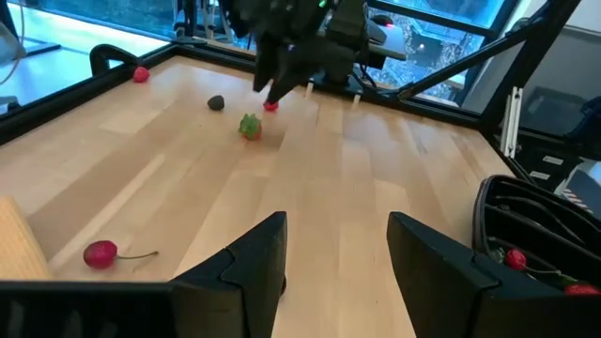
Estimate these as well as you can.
The distance separating the cherry @ (x=101, y=253) from the fingertips is 213 mm.
